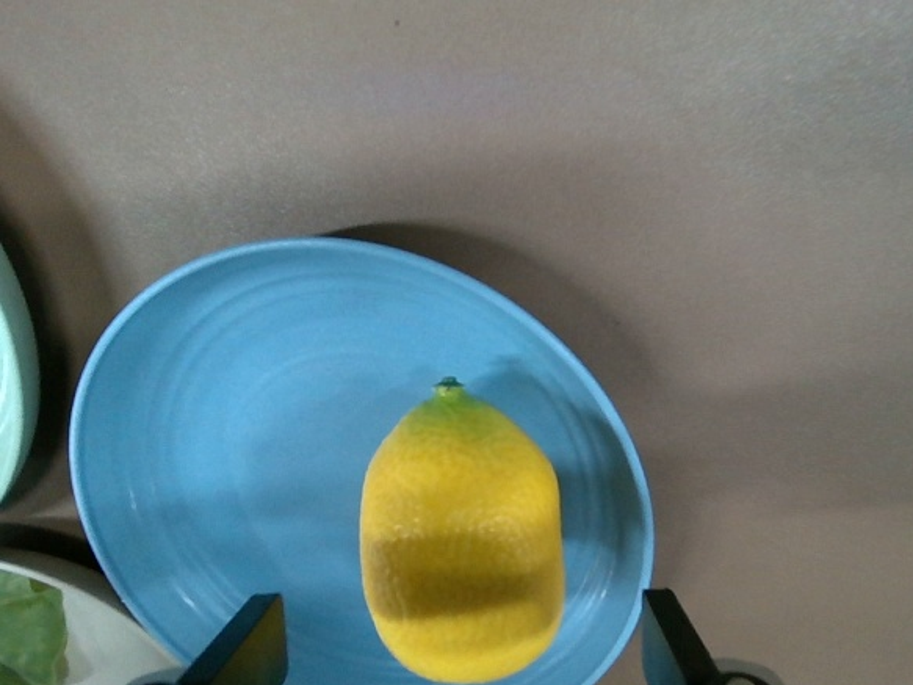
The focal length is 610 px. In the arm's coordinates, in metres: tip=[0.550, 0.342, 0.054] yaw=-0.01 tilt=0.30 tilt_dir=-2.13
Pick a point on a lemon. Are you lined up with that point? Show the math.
Lemon: at (461, 494)
Where the gripper would land: (465, 599)
Offset right in the picture ≈ -0.002 m
Offset up in the picture ≈ 0.027 m
Picture right, in the arm's axes = (cos(yaw), sin(yaw)) = (cos(-0.01), sin(-0.01)) = (1.000, -0.010)
Picture up, in the arm's axes = (-sin(yaw), cos(yaw)) = (0.010, 1.000)
Move = offset right × picture right + offset up × picture up = -0.002 × (1.000, -0.010) + 0.027 × (0.010, 1.000) = (-0.002, 0.027) m
New position = tip + move = (0.550, 0.342) + (-0.002, 0.027) = (0.548, 0.369) m
Distance to move = √((-0.002)² + 0.027²) = 0.027 m
Lined up (within 0.02 m)? 0.027 ≥ 0.02, so no
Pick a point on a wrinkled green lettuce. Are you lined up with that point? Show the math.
Wrinkled green lettuce: at (33, 619)
Where the gripper would land: (465, 599)
Offset right in the picture ≈ -0.211 m
Offset up in the picture ≈ -0.081 m
Picture right, in the arm's axes = (cos(yaw), sin(yaw)) = (cos(-0.01), sin(-0.01)) = (1.000, -0.010)
Picture up, in the arm's axes = (-sin(yaw), cos(yaw)) = (0.010, 1.000)
Move = offset right × picture right + offset up × picture up = -0.211 × (1.000, -0.010) + (-0.081) × (0.010, 1.000) = (-0.212, -0.079) m
New position = tip + move = (0.550, 0.342) + (-0.212, -0.079) = (0.338, 0.263) m
Distance to move = √((-0.212)² + (-0.079)²) = 0.226 m
Lined up (within 0.02 m)? 0.226 ≥ 0.02, so no
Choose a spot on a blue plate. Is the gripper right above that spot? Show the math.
Blue plate: at (241, 392)
Where the gripper would land: (465, 599)
Offset right in the picture ≈ -0.089 m
Offset up in the picture ≈ 0.035 m
Picture right, in the arm's axes = (cos(yaw), sin(yaw)) = (cos(-0.01), sin(-0.01)) = (1.000, -0.010)
Picture up, in the arm's axes = (-sin(yaw), cos(yaw)) = (0.010, 1.000)
Move = offset right × picture right + offset up × picture up = -0.089 × (1.000, -0.010) + 0.035 × (0.010, 1.000) = (-0.089, 0.036) m
New position = tip + move = (0.550, 0.342) + (-0.089, 0.036) = (0.461, 0.378) m
Distance to move = √((-0.089)² + 0.036²) = 0.096 m
Lined up (within 0.02 m)? 0.096 ≥ 0.02, so no
